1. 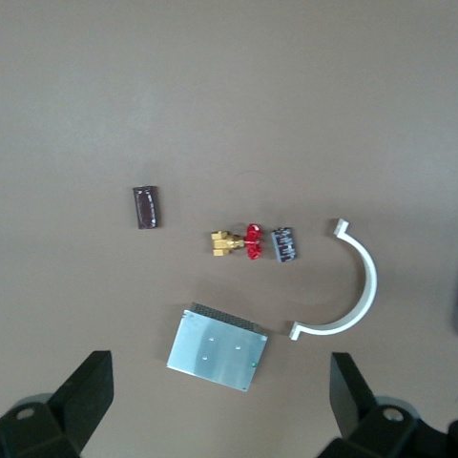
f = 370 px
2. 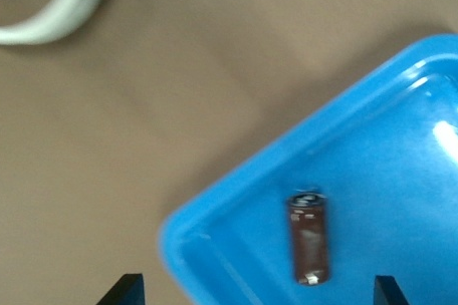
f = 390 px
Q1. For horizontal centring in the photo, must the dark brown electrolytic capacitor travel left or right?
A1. left

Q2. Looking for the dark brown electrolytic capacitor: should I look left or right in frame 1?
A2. left

